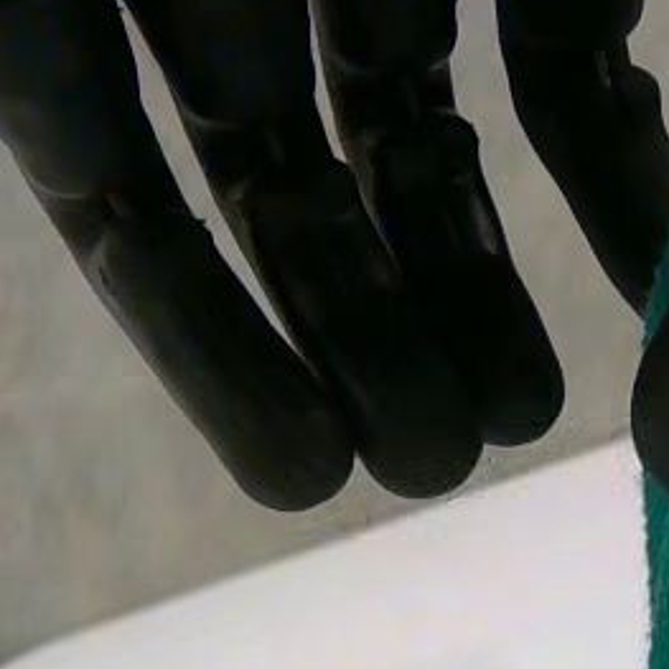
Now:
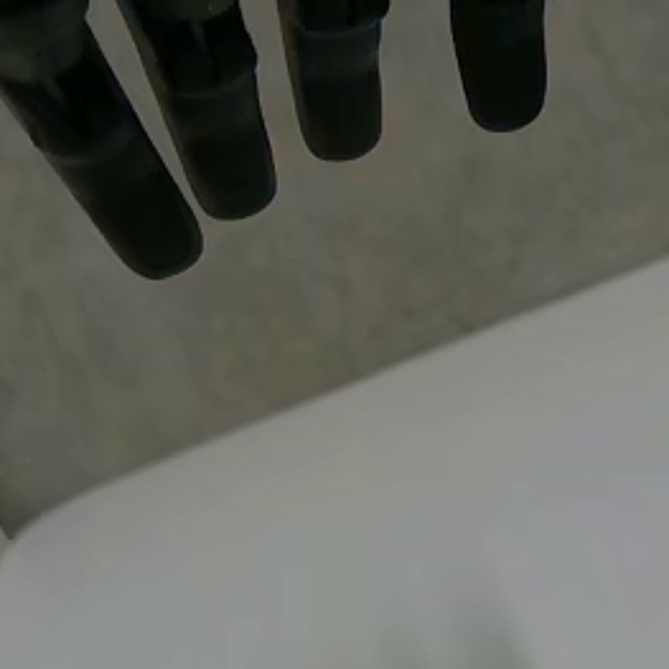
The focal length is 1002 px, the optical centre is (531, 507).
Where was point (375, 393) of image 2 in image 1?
[388, 545]
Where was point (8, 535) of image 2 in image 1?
out of view
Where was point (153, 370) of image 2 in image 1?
[140, 507]
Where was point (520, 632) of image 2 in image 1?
out of view
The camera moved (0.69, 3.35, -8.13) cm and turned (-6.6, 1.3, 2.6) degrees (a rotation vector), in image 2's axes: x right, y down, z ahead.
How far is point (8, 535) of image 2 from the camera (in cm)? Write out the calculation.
In image 1: out of view, so can't triangulate
Depth by eye: about 62.7 cm
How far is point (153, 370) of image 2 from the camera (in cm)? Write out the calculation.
In image 1: (140, 507)
Lens distortion: small
Corrected for the turn = (140, 507) rotated by (6.6, -1.3, -2.6) degrees = (109, 409)
Disparity in x = 109 - 153 = -44 px
Pixels from centre = 109 - 531 = -422 px
Depth = (focal length * move right - pixels from centre * move ahead) / disparity = (1002 * 0.69 - (-422) * (-8.13)) / (-44) = (691.38 - 3430.86) / (-44) = -2739.48 / (-44) = 62.3 cm
